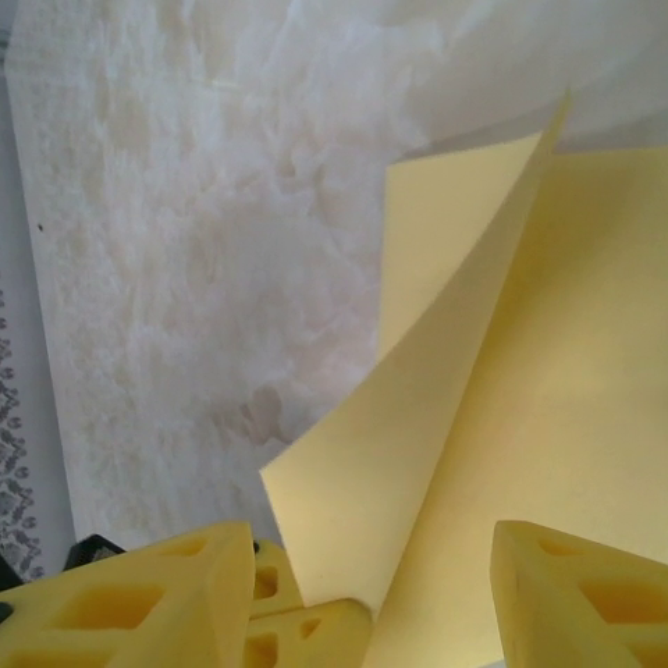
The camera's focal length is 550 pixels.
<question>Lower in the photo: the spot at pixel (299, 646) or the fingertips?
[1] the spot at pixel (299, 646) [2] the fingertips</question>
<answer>1</answer>
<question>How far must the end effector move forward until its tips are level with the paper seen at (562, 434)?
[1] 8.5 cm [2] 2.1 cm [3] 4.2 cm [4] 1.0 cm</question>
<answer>3</answer>
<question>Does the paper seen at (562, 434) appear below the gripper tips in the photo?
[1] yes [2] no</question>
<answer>2</answer>
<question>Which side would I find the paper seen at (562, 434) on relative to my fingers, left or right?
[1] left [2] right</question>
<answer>2</answer>
